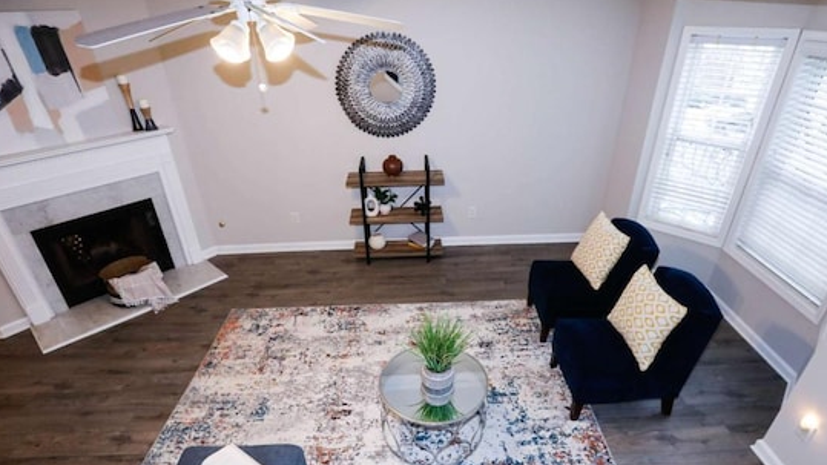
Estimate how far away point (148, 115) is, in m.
4.168
